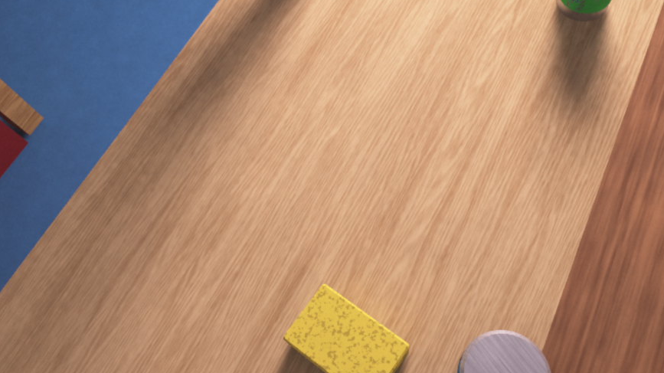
The camera is separated from the spot at pixel (x=152, y=276) by sixty-six centimetres.
Seen from the camera, the spot at pixel (x=86, y=135) lies at a depth of one hundred eighty-nine centimetres.
Measured point to point, the sponge at (x=345, y=340) and the spot at pixel (x=152, y=276) are twenty-five centimetres apart.
The distance from the camera to the sponge at (x=345, y=340) is fifty-six centimetres.
In camera coordinates, the spot at pixel (x=331, y=309) has a depth of fifty-eight centimetres.
Taking depth into account, the spot at pixel (x=148, y=194) and the spot at pixel (x=212, y=4) are one hundred fifty-three centimetres apart.
